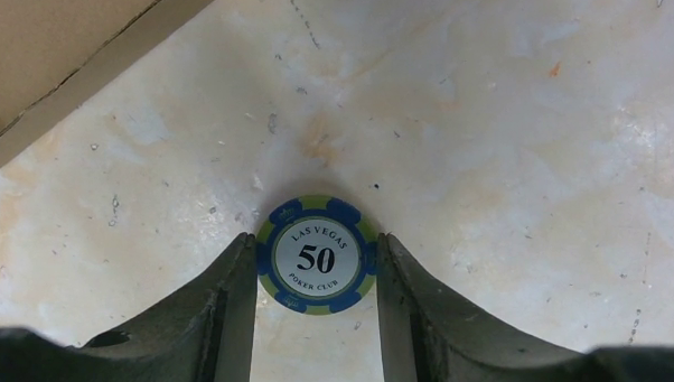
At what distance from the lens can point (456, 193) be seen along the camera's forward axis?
14.6 centimetres

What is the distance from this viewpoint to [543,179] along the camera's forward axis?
5.62 inches

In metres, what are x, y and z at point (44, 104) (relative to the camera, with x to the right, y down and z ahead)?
(-0.077, -0.023, 0.123)

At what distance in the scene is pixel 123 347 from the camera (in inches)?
2.55

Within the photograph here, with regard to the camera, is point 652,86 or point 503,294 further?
point 503,294

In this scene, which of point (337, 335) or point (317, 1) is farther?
point (337, 335)

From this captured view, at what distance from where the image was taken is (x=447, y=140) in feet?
0.467

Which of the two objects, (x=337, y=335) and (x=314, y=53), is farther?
(x=337, y=335)

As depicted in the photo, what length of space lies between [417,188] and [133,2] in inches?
3.93

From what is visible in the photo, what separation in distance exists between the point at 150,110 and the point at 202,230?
0.136 ft

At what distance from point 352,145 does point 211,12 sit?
0.185 ft

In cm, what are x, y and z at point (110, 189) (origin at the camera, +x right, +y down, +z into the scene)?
(-7.5, 0.0, 15.6)

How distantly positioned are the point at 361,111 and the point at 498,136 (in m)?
0.040

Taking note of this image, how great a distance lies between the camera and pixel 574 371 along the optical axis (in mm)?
39

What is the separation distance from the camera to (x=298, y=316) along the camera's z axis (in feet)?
0.533

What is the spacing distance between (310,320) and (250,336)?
0.043 meters

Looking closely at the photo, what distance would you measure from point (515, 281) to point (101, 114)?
0.140 metres

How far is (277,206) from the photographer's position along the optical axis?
15.3 centimetres

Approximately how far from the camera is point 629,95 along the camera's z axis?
13.4 cm

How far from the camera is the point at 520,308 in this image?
0.155 meters

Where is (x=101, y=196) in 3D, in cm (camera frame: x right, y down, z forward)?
(-7.8, 0.2, 15.7)
